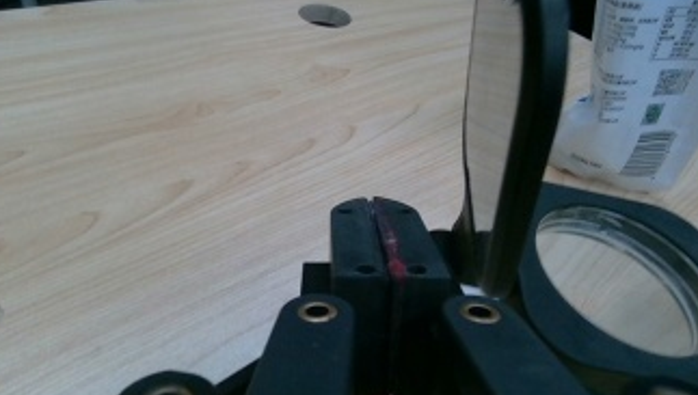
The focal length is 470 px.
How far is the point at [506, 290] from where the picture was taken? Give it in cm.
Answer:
Maybe 9.8 centimetres.
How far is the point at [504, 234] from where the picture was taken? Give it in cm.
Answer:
Maybe 8.9 centimetres.
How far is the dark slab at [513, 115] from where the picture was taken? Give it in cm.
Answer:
Maybe 7.7 centimetres.
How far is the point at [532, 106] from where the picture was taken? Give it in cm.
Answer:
Maybe 7.3 centimetres.
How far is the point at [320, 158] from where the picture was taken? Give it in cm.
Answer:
Maybe 28.8 centimetres.
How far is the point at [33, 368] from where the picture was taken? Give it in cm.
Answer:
Maybe 16.8 centimetres.
